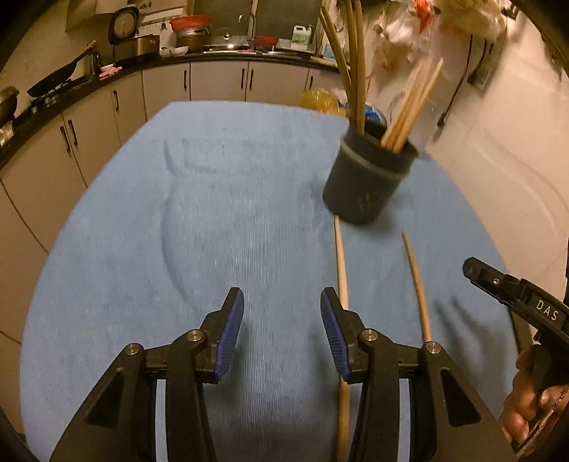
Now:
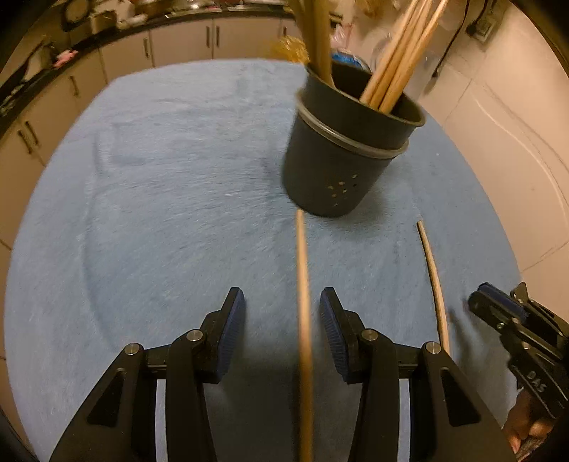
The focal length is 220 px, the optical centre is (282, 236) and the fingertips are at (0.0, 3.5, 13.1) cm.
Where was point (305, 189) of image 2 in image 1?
[342, 202]
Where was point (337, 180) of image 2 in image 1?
[364, 194]
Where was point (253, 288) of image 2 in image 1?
[300, 276]
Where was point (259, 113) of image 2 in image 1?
[303, 152]
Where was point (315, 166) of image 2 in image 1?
[351, 184]
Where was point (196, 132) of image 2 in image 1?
[255, 157]
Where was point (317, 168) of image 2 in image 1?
[352, 186]
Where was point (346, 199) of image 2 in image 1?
[369, 210]
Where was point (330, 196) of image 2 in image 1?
[359, 206]
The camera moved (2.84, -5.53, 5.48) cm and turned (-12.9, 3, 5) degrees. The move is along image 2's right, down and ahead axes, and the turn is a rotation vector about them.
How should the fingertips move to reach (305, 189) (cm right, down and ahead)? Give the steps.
In image 1: (342, 202)
Lens distortion: small
Without the rotation = (342, 202) rotated by (12.9, -3, -5) degrees = (328, 144)
Parallax in y = 144 - 189 = -45 px
Pixels from centre = 144 - 236 = -92 px
Depth = (focal length × move down - pixels from centre × move ahead) / parallax = (220 × (-5.53) - (-92) × 5.48) / (-45) = (-1216.6 - (-504.16)) / (-45) = -712.44 / (-45) = 15.8 cm
Right of the camera = (x - centre x) × depth / focal length = (305 - 282) × 15.8 / 220 = 1.7 cm
Down from the camera = (y - centre y) × depth / focal length = (189 - 236) × 15.8 / 220 = -3.4 cm
Offset = (right, down, depth) - fingertips = (1.7, -3.4, 15.8) - (0.0, 3.5, 13.1) = (1.7, -6.9, 2.7) cm
Between the fingers? no
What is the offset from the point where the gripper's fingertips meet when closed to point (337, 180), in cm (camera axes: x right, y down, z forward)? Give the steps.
In image 1: (364, 194)
Lens distortion: small
Without the rotation = (364, 194) rotated by (12.9, -3, -5) degrees = (350, 134)
Parallax in y = 134 - 180 = -46 px
Pixels from centre = 134 - 236 = -102 px
Depth = (focal length × move down - pixels from centre × move ahead) / parallax = (220 × (-5.53) - (-102) × 5.48) / (-46) = (-1216.6 - (-558.96)) / (-46) = -657.64 / (-46) = 14.3 cm
Right of the camera ≈ 3.8 cm
Down from the camera ≈ -3.9 cm
Offset = (right, down, depth) - fingertips = (3.8, -3.9, 14.3) - (0.0, 3.5, 13.1) = (3.8, -7.4, 1.2) cm
Between the fingers? no
